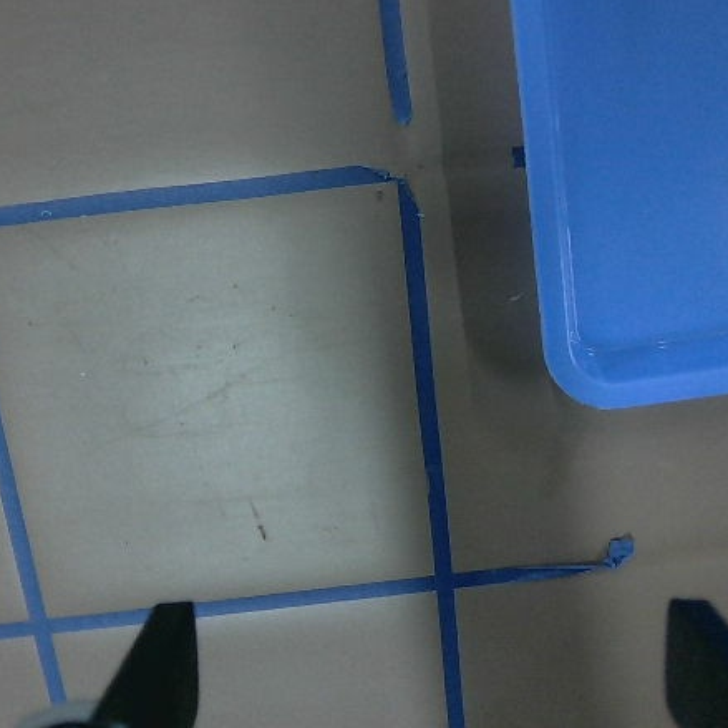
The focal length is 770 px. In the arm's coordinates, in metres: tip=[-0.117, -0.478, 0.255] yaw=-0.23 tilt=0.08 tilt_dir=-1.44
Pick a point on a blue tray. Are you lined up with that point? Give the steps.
Blue tray: pixel (675, 48)
Spot straight below the gripper: (387, 346)
Error right in the image ~ 0.150 m
Error up in the image ~ 0.150 m
Image right, in the arm's axes = (cos(yaw), sin(yaw)) = (cos(-0.23), sin(-0.23)) = (0.974, -0.228)
Image up, in the arm's axes = (-sin(yaw), cos(yaw)) = (0.228, 0.974)
Move = error right * image right + error up * image up = 0.150 * (0.974, -0.228) + 0.150 * (0.228, 0.974) = (0.180, 0.112) m
Goal = tip + move = (-0.117, -0.478) + (0.180, 0.112) = (0.063, -0.366) m
Length of the move = sqrt(0.180**2 + 0.112**2) = 0.212 m
Lined up (within 0.02 m)? 0.212 >= 0.02, so no
